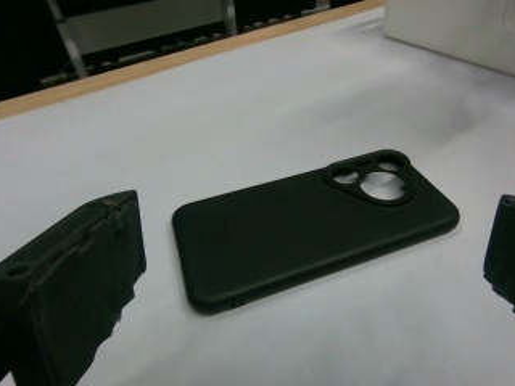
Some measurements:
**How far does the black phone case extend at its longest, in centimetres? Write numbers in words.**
sixteen centimetres

